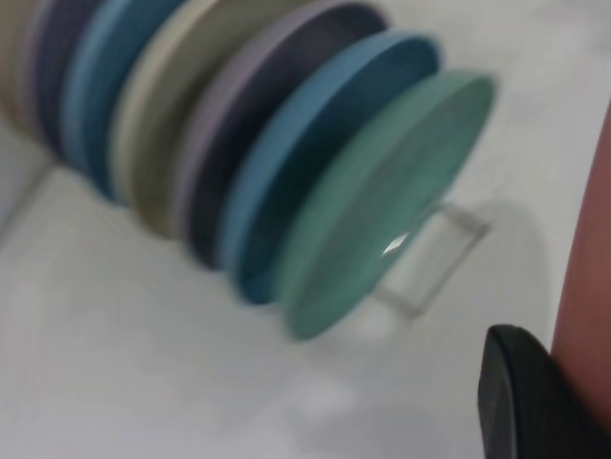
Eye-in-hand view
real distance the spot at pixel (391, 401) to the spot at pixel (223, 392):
13.1 centimeters
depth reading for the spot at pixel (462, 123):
37.8 centimeters
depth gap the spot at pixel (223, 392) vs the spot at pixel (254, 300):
11.9 centimeters
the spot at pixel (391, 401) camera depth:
44.8 centimeters
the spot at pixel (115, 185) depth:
34.9 centimeters
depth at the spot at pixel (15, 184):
52.9 centimeters
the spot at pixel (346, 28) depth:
34.9 centimeters
